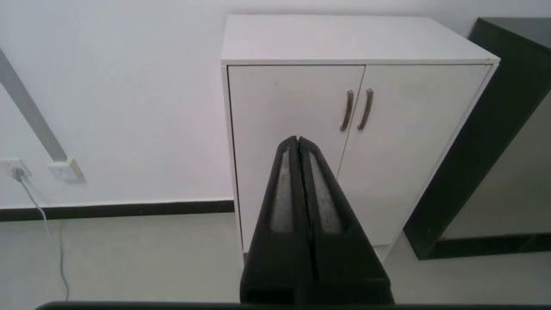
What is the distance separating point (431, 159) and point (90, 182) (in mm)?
1064

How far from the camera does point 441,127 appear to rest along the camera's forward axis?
60.7 centimetres

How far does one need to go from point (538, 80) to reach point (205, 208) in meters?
1.042

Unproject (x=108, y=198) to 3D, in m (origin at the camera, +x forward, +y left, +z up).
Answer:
(1.039, 0.617, -0.149)

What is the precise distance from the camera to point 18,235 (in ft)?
3.411

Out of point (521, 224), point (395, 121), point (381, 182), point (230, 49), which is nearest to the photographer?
point (230, 49)

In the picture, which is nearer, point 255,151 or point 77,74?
point 255,151

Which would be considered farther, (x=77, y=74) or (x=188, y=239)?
(x=188, y=239)

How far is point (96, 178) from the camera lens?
0.969m

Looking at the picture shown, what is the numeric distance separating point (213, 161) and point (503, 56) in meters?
0.841

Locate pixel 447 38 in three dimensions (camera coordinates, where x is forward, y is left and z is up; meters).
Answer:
(0.588, -0.357, 0.250)

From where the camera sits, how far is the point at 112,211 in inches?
42.32

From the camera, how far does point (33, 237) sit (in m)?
1.040

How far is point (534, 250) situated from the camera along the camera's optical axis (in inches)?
43.91

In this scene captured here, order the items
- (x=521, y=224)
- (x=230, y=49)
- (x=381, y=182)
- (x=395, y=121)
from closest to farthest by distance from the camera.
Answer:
(x=230, y=49), (x=395, y=121), (x=381, y=182), (x=521, y=224)

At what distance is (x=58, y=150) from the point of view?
0.872m

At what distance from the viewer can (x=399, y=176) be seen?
703mm

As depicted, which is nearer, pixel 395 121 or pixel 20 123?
pixel 395 121

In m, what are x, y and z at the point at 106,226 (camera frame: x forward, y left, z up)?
(1.075, 0.649, -0.263)

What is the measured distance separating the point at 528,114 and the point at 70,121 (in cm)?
116.0

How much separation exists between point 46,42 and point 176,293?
2.619 feet

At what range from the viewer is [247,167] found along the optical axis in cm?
61.8

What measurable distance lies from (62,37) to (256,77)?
533mm
